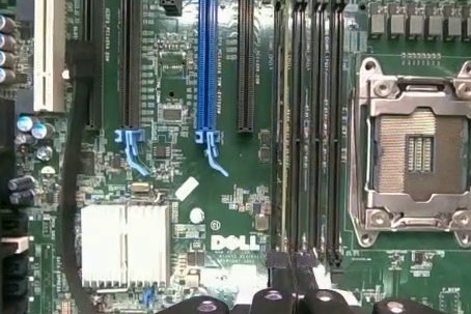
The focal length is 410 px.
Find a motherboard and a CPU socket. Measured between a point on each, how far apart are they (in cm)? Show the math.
Motherboard: pixel (297, 45), depth ≈ 22.0 cm
CPU socket: pixel (418, 127), depth ≈ 22.2 cm
Difference across the image ≈ 8.0 cm
Depth difference = 22.2 − 22.0 = 0.2 cm
Distance = √(difference across the image² + depth difference²) = √(8.0² + 0.2²) = 8.0 cm
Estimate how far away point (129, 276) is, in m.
0.214
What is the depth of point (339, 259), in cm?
22.3
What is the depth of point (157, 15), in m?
0.220
